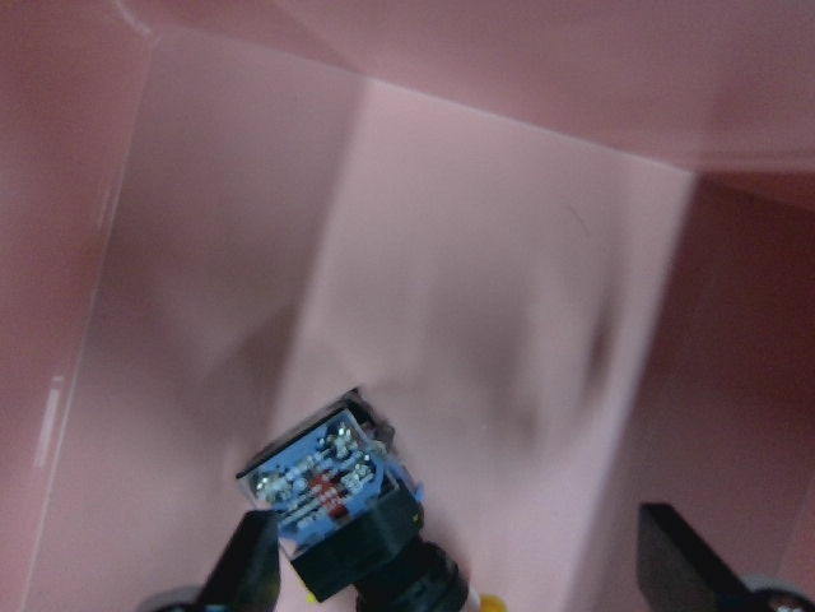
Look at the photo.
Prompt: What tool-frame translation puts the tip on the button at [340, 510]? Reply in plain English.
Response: The three-part move needed to put the fingertips on the button at [340, 510] is 1.1 inches left, 0.4 inches up and 0.6 inches back.

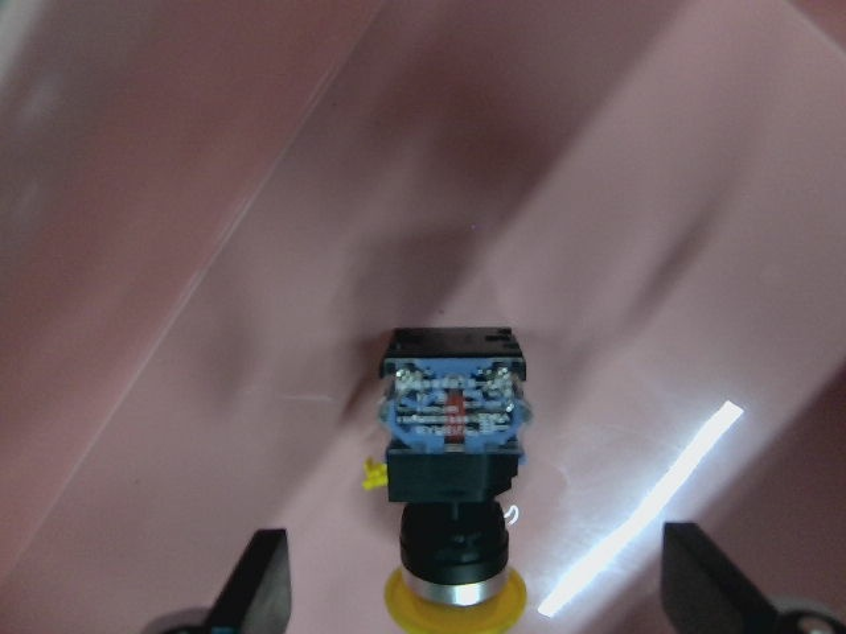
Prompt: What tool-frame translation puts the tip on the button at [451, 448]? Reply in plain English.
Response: The three-part move needed to put the fingertips on the button at [451, 448] is 0.2 inches left, 1.1 inches up and 0.4 inches back.

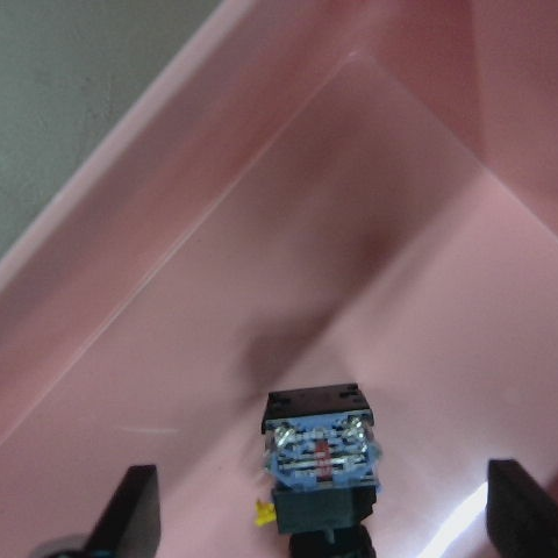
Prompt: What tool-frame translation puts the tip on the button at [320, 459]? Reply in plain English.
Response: The three-part move needed to put the fingertips on the button at [320, 459] is 0.0 inches right, 0.1 inches up and 0.2 inches forward.

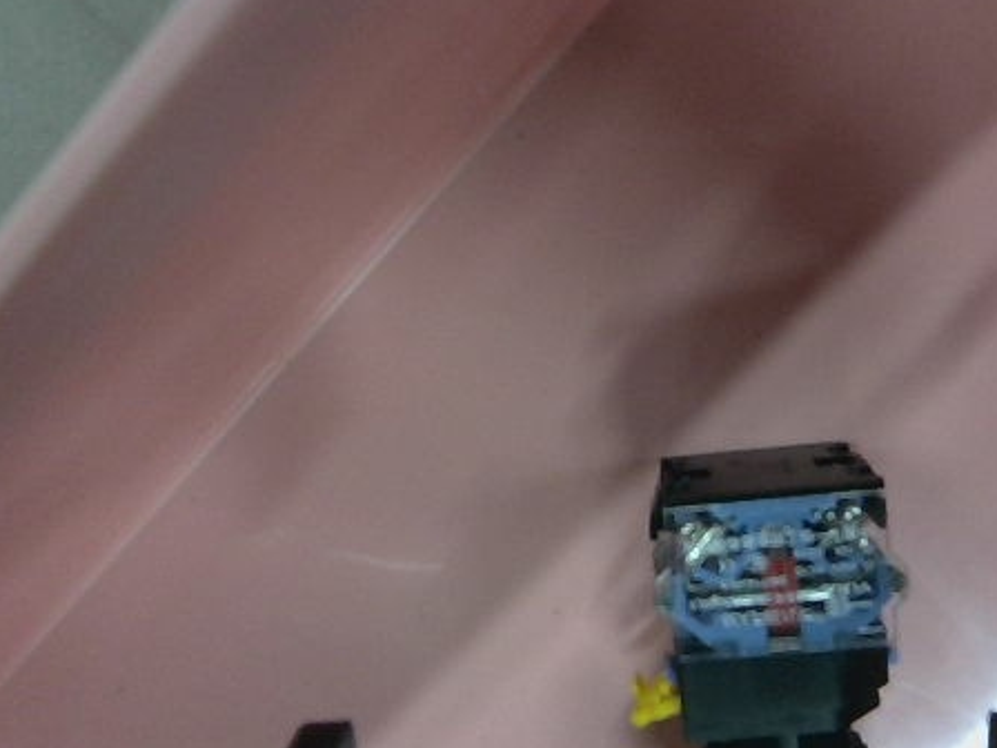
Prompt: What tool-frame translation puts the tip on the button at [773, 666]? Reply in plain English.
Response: The three-part move needed to put the fingertips on the button at [773, 666] is 0.6 inches right, 0.6 inches up and 0.2 inches back.

